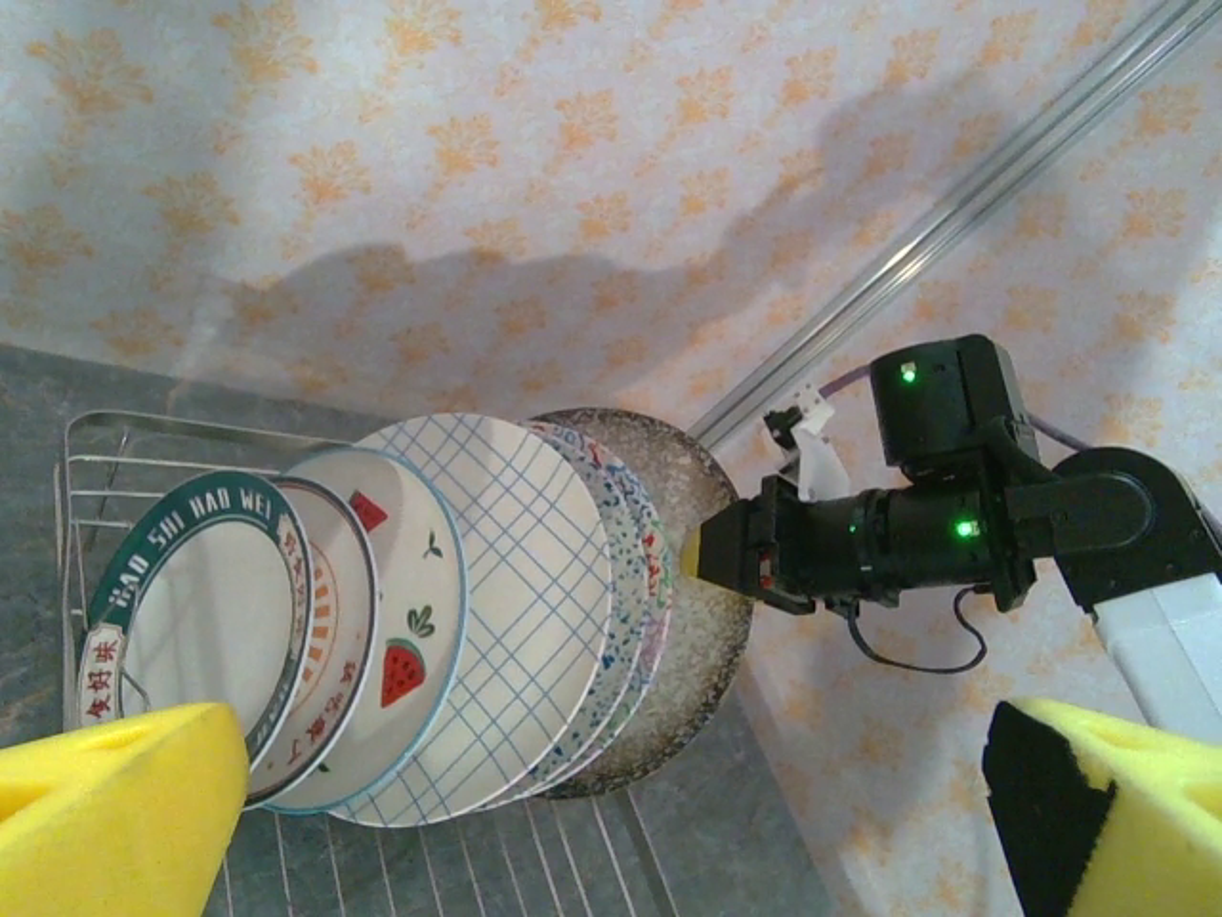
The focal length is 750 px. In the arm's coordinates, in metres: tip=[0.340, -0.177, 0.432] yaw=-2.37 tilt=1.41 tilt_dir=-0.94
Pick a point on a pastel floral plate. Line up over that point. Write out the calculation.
Pastel floral plate: at (401, 511)
Going straight down, the gripper lands: below the picture
Gap right in the picture ≈ 0.039 m
Gap up in the picture ≈ 0.273 m
Picture right, in the arm's axes = (cos(yaw), sin(yaw)) = (cos(-2.37), sin(-2.37)) = (-0.717, -0.697)
Picture up, in the arm's axes = (-sin(yaw), cos(yaw)) = (0.697, -0.717)
Move = gap right * picture right + gap up * picture up = 0.039 * (-0.717, -0.697) + 0.273 * (0.697, -0.717) = (0.162, -0.223) m
New position = tip + move = (0.340, -0.177) + (0.162, -0.223) = (0.502, -0.400) m
Length of the move = sqrt(0.162^2 + (-0.223)^2) = 0.276 m
Already lined up (within 0.02 m)? 0.276 >= 0.02, so no
